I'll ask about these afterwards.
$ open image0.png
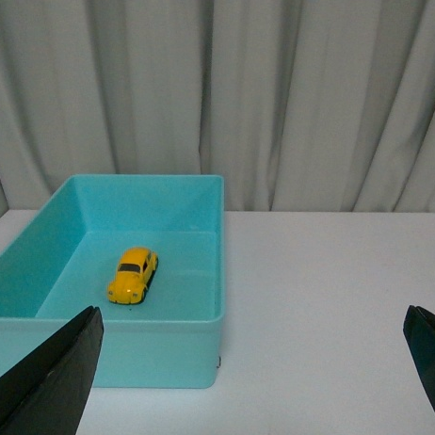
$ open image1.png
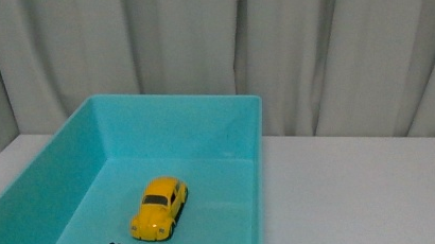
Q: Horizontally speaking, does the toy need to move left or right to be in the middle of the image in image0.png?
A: right
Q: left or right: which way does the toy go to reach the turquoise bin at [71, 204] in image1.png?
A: left
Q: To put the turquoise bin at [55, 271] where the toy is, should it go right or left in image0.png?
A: right
